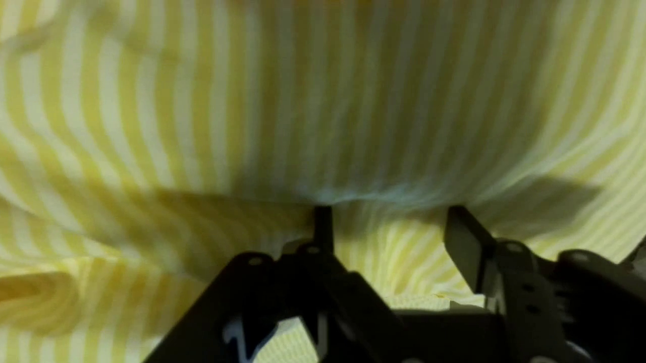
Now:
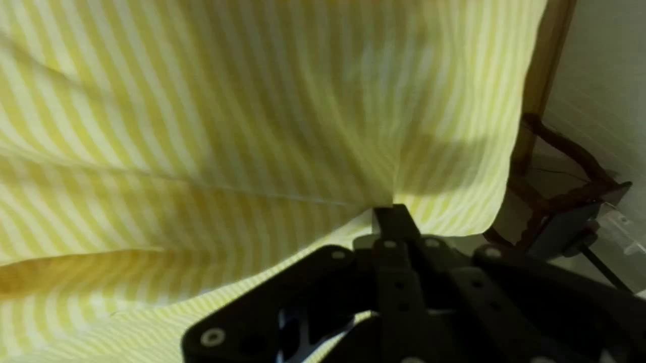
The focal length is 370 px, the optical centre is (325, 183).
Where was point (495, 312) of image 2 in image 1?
on the gripper
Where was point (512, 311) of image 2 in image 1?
on the gripper
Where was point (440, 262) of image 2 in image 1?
on the gripper
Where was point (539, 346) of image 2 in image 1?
on the gripper
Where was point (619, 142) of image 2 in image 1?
out of view
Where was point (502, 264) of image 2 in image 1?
on the gripper
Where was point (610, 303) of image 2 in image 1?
on the gripper
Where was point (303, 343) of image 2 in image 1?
on the gripper
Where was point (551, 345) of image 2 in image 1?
on the gripper
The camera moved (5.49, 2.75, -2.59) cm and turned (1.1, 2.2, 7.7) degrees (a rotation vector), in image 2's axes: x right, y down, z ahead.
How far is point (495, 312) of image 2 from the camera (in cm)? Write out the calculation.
Same point in image 1: it moves with the camera, so can't triangulate
Estimated depth ≈ 8.6 cm
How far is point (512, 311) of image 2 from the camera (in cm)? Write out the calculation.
Same point in image 1: it moves with the camera, so can't triangulate
Estimated depth ≈ 8.7 cm
